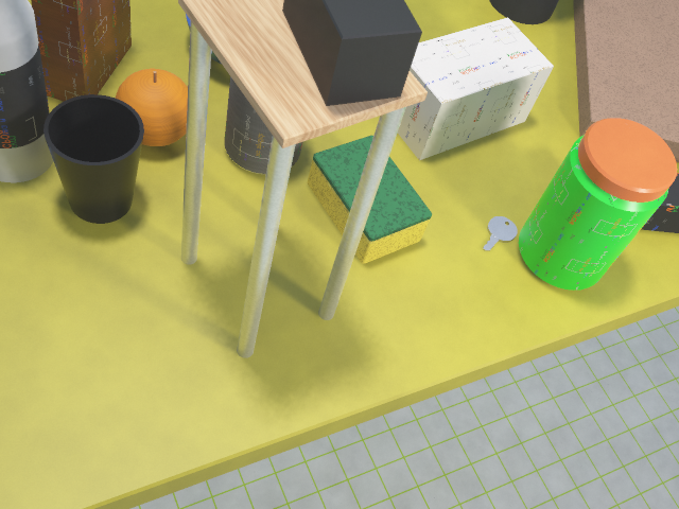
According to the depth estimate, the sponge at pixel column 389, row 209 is 0.642 metres from the camera.
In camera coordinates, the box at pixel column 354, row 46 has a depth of 0.375 metres.
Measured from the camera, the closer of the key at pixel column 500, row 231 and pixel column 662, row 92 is the key at pixel column 500, row 231.
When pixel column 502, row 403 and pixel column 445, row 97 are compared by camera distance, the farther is pixel column 502, row 403.
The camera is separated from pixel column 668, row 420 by 1.693 metres.
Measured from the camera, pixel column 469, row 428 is 1.599 metres away.
